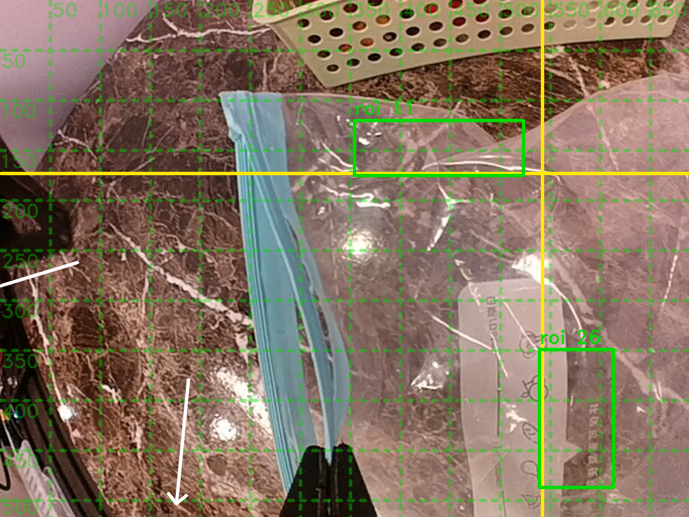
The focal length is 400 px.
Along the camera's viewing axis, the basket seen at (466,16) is 201 mm out.
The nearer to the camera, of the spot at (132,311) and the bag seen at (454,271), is the bag seen at (454,271).
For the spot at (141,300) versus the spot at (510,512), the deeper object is the spot at (141,300).
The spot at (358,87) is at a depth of 267 mm.
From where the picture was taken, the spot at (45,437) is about 294 mm away.
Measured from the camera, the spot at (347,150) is 253 mm away.
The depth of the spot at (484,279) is 204 mm.
